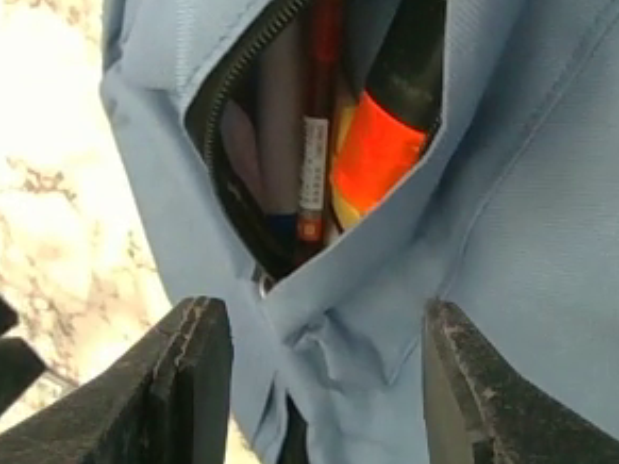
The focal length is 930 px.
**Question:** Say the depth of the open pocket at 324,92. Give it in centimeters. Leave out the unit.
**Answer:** 27.6

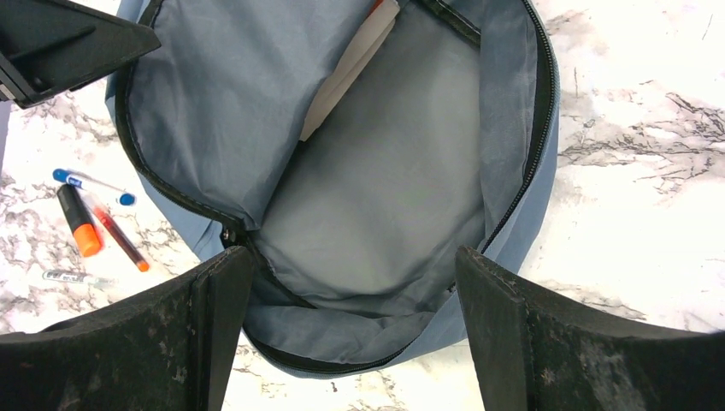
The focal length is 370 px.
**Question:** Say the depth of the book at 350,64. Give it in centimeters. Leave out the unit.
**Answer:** 29.3

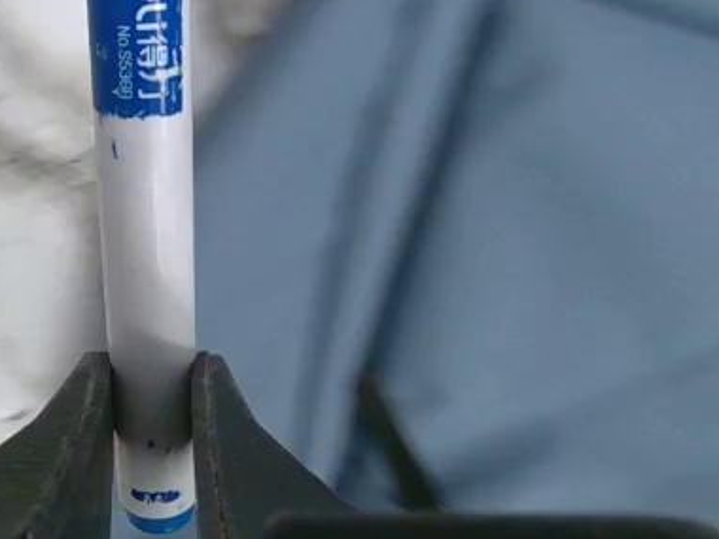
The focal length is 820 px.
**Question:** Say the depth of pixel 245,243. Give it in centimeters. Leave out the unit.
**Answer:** 21.4

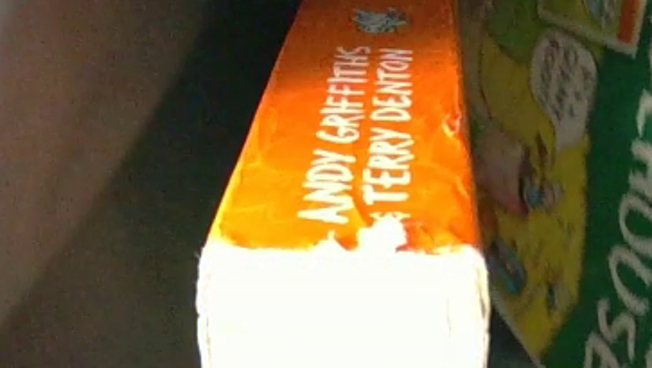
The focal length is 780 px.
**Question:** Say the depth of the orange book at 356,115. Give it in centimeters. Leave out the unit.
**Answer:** 9.1

